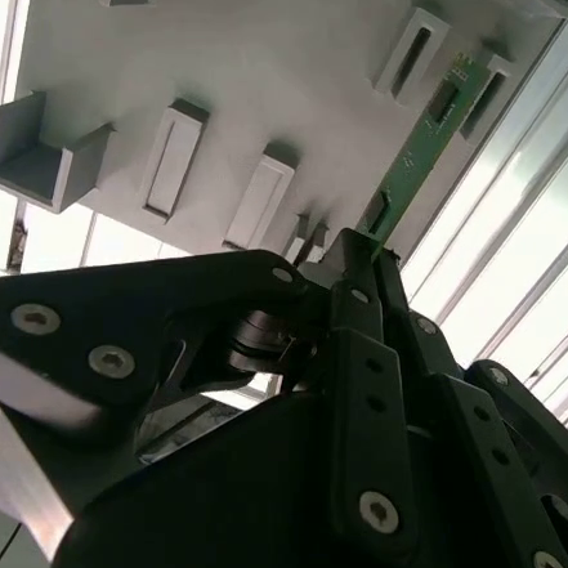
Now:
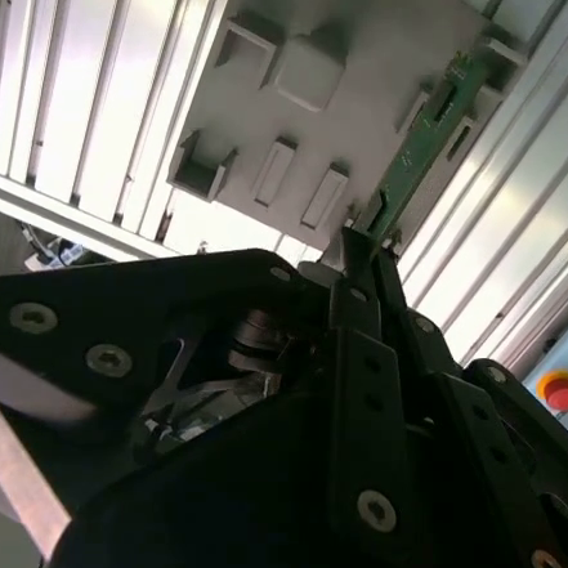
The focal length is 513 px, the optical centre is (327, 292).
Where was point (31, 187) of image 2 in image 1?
out of view
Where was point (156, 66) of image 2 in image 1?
out of view
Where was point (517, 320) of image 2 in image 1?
[559, 381]
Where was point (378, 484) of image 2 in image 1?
on the gripper
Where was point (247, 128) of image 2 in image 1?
[124, 85]
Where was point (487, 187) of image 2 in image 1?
[523, 183]
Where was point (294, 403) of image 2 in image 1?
on the gripper
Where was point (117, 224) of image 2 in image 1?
out of view
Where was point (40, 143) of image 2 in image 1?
out of view
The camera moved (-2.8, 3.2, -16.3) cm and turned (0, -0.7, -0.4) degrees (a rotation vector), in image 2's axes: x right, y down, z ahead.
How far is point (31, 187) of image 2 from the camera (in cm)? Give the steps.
In image 1: out of view, so can't triangulate
Depth by eye ≈ 44.7 cm
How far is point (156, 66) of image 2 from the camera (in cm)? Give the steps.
In image 1: out of view, so can't triangulate
Depth by eye ≈ 38.8 cm
